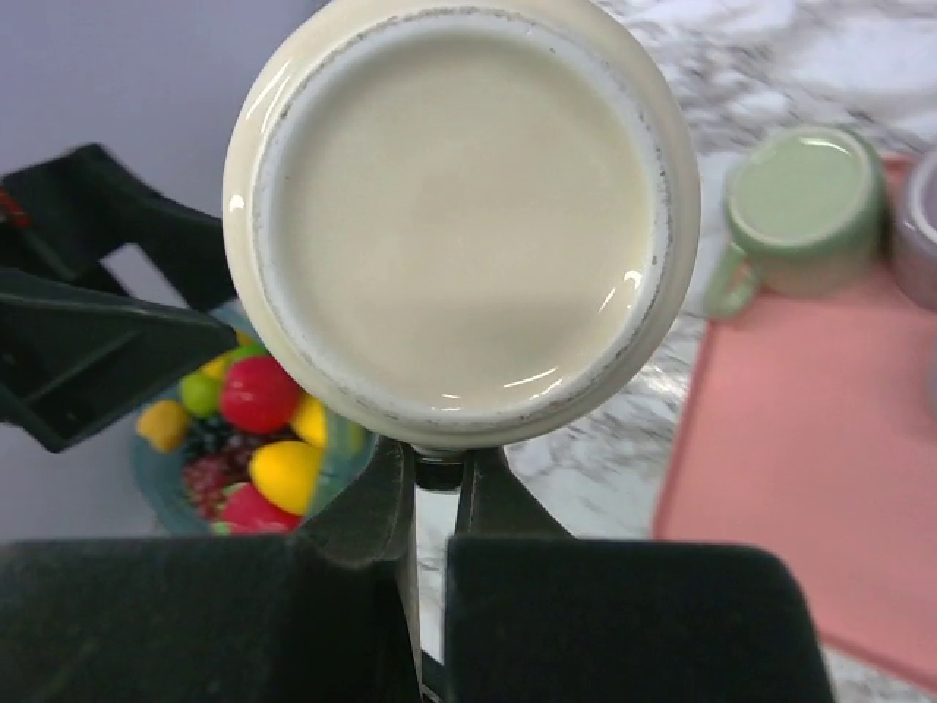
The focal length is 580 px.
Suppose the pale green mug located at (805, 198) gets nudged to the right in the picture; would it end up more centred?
no
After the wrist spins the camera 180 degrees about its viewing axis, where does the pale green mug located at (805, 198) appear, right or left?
left
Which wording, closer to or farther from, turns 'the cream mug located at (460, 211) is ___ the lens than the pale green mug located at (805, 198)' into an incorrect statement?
farther from
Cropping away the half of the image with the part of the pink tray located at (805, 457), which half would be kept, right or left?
left
